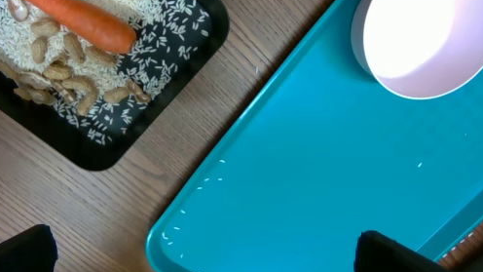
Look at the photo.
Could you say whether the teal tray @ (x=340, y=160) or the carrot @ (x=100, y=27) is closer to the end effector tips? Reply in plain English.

The carrot sits closer.

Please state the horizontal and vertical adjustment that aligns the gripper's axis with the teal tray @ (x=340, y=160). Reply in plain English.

It's 14.4 cm to the right and 10.5 cm down.

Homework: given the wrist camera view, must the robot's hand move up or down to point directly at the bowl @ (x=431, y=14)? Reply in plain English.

Move up in the image.

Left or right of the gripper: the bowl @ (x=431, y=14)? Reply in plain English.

From what I can see, right.

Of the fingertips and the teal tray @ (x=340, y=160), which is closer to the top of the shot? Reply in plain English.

The teal tray @ (x=340, y=160) is closer to the top edge than the fingertips.

